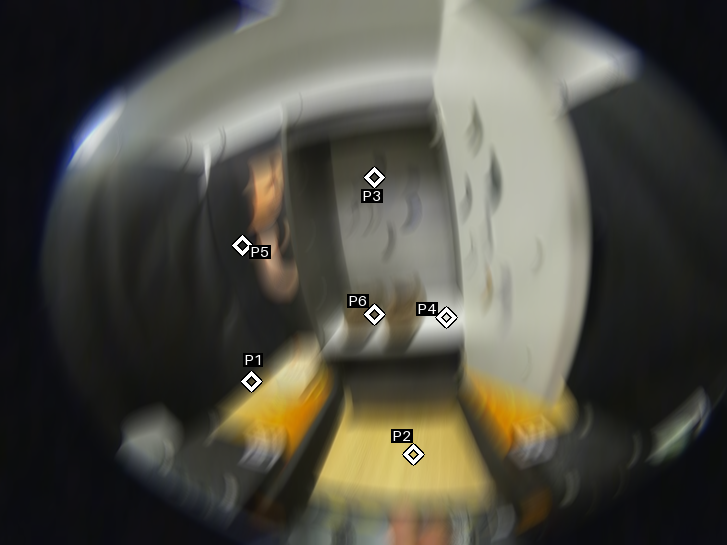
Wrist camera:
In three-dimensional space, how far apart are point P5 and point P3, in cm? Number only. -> 76.0
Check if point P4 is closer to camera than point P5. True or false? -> True
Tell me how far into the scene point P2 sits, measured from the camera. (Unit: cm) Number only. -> 41.5
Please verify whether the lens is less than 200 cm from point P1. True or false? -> True
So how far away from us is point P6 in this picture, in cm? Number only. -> 57.6
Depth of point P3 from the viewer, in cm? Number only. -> 71.3
